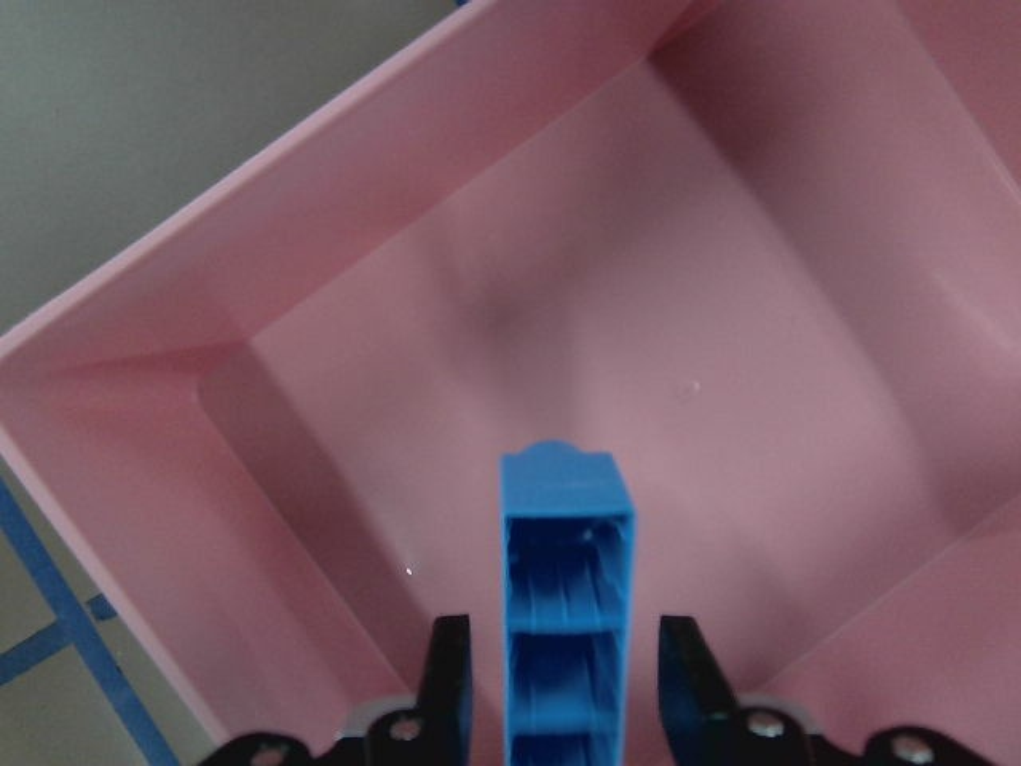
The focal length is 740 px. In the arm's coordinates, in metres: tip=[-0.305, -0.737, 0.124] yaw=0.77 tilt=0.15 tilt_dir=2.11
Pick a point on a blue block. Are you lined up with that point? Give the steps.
Blue block: at (568, 514)
Where the gripper would land: (568, 639)
Offset right in the picture: about 0.002 m
Offset up in the picture: about 0.026 m
Picture right, in the arm's axes = (cos(yaw), sin(yaw)) = (cos(0.77), sin(0.77)) = (0.718, 0.696)
Picture up, in the arm's axes = (-sin(yaw), cos(yaw)) = (-0.696, 0.718)
Move = offset right * picture right + offset up * picture up = 0.002 * (0.718, 0.696) + 0.026 * (-0.696, 0.718) = (-0.017, 0.020) m
New position = tip + move = (-0.305, -0.737) + (-0.017, 0.020) = (-0.322, -0.717) m
Length of the move = sqrt((-0.017)^2 + 0.020^2) = 0.026 m
Lined up (within 0.02 m)? 0.026 >= 0.02, so no
